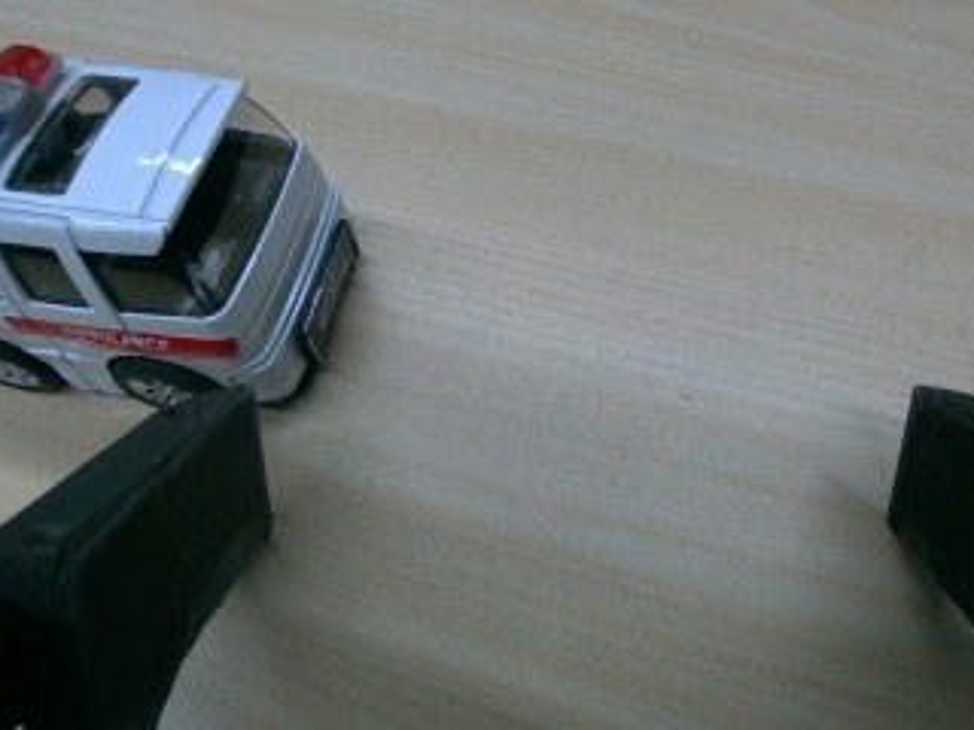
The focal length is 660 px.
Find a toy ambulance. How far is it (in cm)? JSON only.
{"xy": [132, 250], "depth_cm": 7.6}
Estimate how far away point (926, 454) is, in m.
0.079
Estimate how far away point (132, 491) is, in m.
0.058
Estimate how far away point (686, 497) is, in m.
0.099
